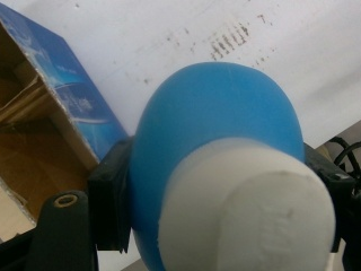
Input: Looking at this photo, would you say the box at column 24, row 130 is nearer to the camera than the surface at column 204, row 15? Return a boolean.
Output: true
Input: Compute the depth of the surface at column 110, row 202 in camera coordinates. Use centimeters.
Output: 7.4 centimeters.
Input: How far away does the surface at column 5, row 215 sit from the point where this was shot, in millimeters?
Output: Approximately 451 millimeters.
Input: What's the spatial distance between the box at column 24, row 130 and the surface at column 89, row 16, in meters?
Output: Just about 0.200 meters.
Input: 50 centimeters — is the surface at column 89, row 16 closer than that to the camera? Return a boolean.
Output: true
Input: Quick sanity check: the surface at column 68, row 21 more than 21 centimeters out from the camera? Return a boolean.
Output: true
